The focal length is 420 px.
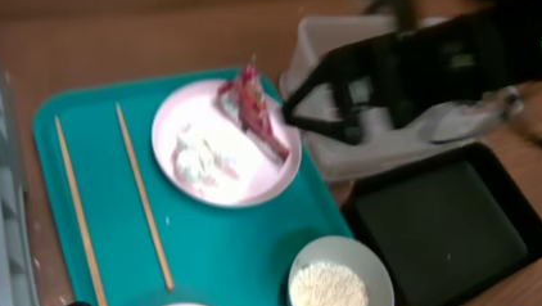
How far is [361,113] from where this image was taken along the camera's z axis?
0.290 m

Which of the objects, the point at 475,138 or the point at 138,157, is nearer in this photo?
the point at 138,157

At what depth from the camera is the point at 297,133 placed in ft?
1.841

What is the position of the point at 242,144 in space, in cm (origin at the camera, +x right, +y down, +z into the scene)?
(-3.7, -1.0, 54.6)

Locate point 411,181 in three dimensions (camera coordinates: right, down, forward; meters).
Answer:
(0.203, 0.042, 0.590)

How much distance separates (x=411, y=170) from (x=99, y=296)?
0.418 metres

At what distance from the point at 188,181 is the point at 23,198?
0.168 meters

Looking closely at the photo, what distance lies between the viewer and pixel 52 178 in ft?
1.500

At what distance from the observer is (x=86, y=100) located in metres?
0.523

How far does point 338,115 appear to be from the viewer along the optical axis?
293 mm

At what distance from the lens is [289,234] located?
1.638ft

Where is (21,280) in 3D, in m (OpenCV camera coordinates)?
(-0.206, 0.106, 0.352)

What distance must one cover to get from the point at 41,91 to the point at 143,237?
8.93 inches

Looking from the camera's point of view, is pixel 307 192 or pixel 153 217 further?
pixel 307 192

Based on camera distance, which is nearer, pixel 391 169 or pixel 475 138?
pixel 391 169

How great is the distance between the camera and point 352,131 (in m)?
0.288

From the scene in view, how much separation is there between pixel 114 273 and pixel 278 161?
9.15 inches

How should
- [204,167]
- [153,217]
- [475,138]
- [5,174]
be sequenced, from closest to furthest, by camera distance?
[5,174] < [153,217] < [204,167] < [475,138]

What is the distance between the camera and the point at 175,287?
43.4 centimetres

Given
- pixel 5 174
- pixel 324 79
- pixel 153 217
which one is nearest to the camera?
pixel 324 79

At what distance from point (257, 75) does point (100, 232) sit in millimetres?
269

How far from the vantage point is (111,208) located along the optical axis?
46.3 cm

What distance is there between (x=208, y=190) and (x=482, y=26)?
13.27 inches
